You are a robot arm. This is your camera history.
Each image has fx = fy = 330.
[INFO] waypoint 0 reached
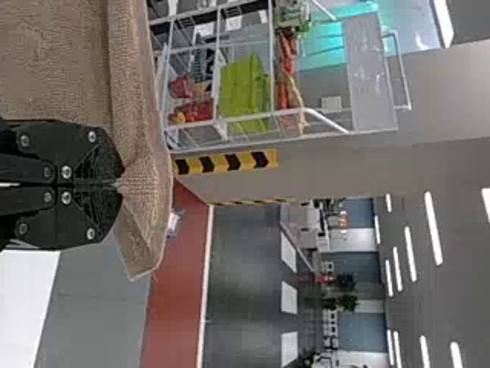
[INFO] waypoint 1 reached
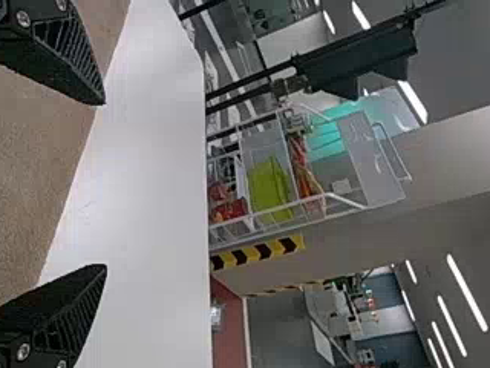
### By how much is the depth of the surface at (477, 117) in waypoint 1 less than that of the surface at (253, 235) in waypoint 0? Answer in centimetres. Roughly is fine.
226

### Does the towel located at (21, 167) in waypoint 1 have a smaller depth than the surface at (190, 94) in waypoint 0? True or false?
True.

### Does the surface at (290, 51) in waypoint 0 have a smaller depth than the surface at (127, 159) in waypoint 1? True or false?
False.

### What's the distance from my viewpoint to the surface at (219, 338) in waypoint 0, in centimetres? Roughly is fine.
315

